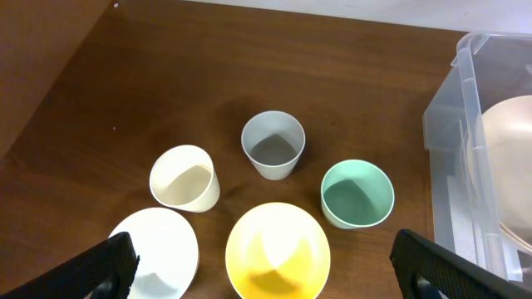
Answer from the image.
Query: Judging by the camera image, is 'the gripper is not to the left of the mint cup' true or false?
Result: false
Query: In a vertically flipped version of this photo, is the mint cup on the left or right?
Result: right
